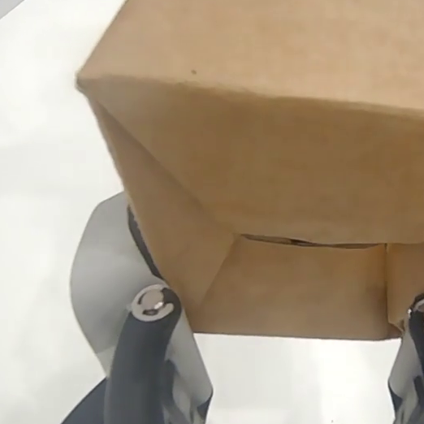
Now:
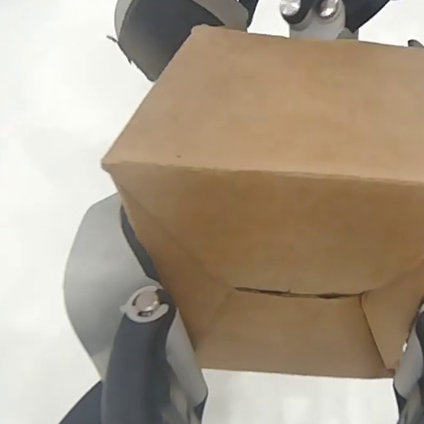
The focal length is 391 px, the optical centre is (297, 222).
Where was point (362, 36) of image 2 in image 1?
hidden
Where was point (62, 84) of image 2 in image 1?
[58, 107]
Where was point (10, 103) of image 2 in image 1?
[9, 124]
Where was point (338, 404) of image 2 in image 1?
[331, 374]
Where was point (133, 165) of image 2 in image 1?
moved
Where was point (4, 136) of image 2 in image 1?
[6, 153]
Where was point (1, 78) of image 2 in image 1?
out of view
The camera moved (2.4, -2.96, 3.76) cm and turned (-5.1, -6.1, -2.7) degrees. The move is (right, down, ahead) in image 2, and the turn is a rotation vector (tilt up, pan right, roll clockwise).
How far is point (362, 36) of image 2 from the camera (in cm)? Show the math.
In image 1: hidden, so can't triangulate
Depth ≈ 45.2 cm
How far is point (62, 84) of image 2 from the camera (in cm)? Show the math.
In image 1: (58, 107)
Lens distortion: too large to triangulate
Depth ≈ 33.0 cm
